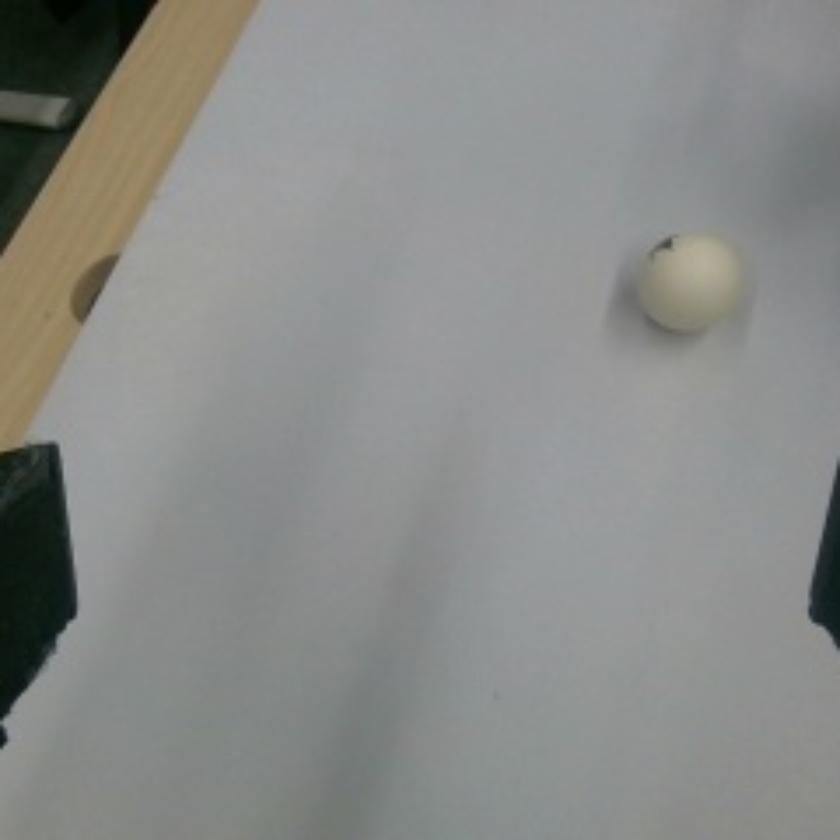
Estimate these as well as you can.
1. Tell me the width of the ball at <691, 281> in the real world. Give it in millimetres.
43
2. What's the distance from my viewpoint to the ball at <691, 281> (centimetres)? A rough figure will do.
30
